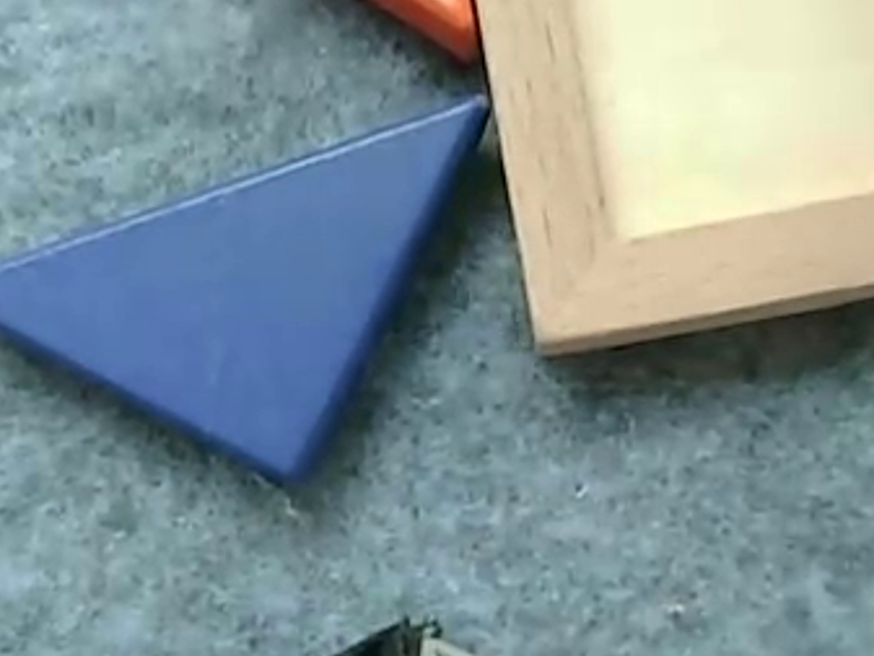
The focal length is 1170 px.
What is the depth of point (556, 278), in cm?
12.6
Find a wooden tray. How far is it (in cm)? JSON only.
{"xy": [794, 86], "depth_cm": 13.1}
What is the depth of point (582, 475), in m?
0.134
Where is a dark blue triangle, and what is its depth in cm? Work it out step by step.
Location: (229, 307)
Opposite edges: (210, 192), (307, 471)
Span in pixels = sqrt((307 - 210)**2 + (471 - 192)**2) = 295 px
Actual span ~ 3.3 cm
Distance from the camera = focal length * actual span / span in pixels = 1170 * 3.3 / 295 = 13.1 cm
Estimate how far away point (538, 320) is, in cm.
12.6
